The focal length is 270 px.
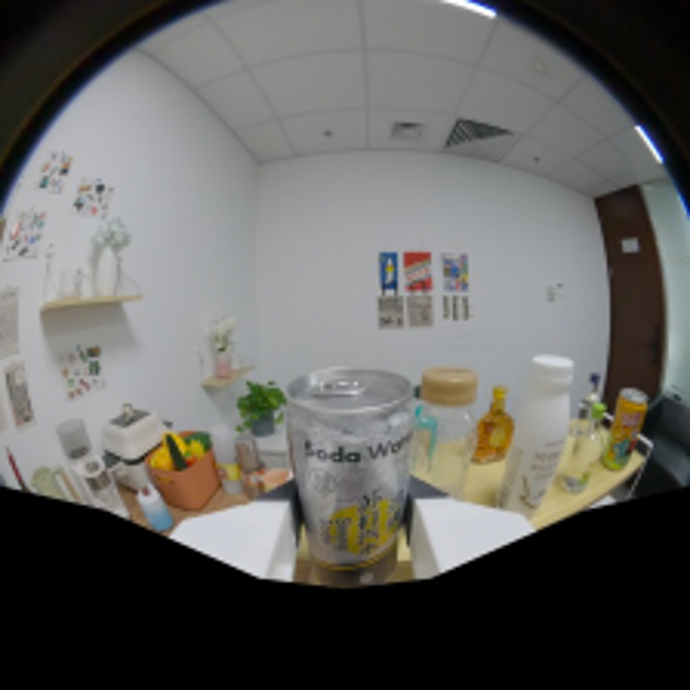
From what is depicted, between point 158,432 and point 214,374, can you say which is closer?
point 158,432

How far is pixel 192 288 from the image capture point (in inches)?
46.01

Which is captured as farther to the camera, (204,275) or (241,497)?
(204,275)

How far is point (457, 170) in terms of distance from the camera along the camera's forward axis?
171.2 cm

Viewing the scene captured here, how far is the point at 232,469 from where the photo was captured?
2.119ft

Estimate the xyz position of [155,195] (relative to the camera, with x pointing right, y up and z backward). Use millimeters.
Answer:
(-803, 642, -776)

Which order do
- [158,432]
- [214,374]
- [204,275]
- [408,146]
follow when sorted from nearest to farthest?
[158,432]
[204,275]
[214,374]
[408,146]

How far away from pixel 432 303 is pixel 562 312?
4.248ft

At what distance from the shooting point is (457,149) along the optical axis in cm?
160.1

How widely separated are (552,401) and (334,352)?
1885mm

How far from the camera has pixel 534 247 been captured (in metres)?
1.75

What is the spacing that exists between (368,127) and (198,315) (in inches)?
66.04

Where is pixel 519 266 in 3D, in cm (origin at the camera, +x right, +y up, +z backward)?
(141.5, 65.7, -178.8)

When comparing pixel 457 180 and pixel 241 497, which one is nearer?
pixel 241 497

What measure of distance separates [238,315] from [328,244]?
0.83 metres

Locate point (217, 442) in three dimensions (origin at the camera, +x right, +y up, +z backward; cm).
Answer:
(-34.2, -25.4, -63.0)

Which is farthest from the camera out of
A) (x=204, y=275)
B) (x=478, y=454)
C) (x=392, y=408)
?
(x=204, y=275)

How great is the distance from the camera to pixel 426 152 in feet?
5.60

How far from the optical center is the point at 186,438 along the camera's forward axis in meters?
0.64

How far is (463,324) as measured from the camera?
1902 millimetres

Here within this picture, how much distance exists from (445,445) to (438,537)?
0.11m

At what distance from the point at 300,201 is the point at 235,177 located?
0.56 m

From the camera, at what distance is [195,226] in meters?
1.13
